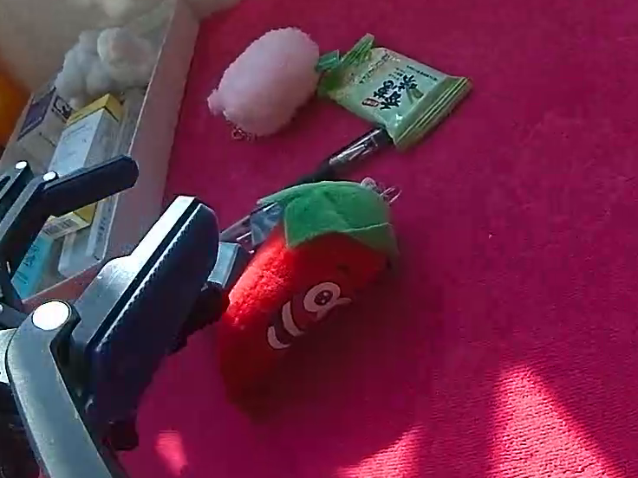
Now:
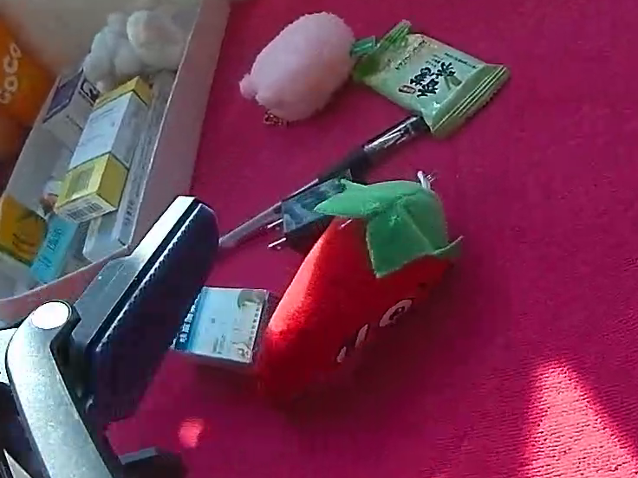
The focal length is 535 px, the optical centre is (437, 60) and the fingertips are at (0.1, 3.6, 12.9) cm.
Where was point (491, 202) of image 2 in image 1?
[453, 212]
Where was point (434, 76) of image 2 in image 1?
[397, 89]
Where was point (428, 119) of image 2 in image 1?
[391, 132]
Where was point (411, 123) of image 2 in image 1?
[374, 135]
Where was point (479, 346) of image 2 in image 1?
[444, 352]
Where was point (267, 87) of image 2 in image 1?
[235, 102]
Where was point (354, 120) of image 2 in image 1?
[320, 134]
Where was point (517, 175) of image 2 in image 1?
[480, 185]
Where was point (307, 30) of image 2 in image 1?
[273, 45]
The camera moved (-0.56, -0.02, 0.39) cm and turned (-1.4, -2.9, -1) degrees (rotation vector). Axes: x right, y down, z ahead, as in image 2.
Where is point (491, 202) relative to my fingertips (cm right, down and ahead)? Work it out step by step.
In image 1: (453, 212)
Lens distortion: small
With the camera's turn undone = (453, 212) rotated by (1.4, 2.9, 1) degrees = (477, 199)
Parallax in x = 477 - 491 = -14 px
Pixels from centre = 477 - 437 = 40 px
Depth = (focal length × move right - pixels from centre × move ahead) / parallax = (535 × (-0.56) - 40 × 0.39) / (-14) = (-299.6 - 15.6) / (-14) = -315.2 / (-14) = 22.5 cm
Right of the camera ≈ 2.3 cm
Down from the camera ≈ 6.2 cm
From the fingertips = (right, down, depth) - fingertips = (2.3, 6.2, 22.5) - (0.1, 3.6, 12.9) = (2.2, 2.6, 9.6) cm
Would the fingertips close on that exact spot? no
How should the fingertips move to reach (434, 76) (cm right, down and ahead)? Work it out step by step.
In image 1: (397, 89)
Lens distortion: small
With the camera's turn undone = (397, 89) rotated by (1.4, 2.9, 1) degrees = (424, 75)
Parallax in x = 424 - 434 = -10 px
Pixels from centre = 424 - 437 = -13 px
Depth = (focal length × move right - pixels from centre × move ahead) / parallax = (535 × (-0.56) - (-13) × 0.39) / (-10) = (-299.6 - (-5.07)) / (-10) = -294.53 / (-10) = 29.5 cm
Right of the camera = (x - centre x) × depth / focal length = (434 - 437) × 29.5 / 535 = -0.2 cm
Down from the camera = (y - centre y) × depth / focal length = (76 - 60) × 29.5 / 535 = 0.9 cm
From the fingertips = (right, down, depth) - fingertips = (-0.2, 0.9, 29.5) - (0.1, 3.6, 12.9) = (-0.3, -2.7, 16.6) cm
Would the fingertips close on that exact spot? no
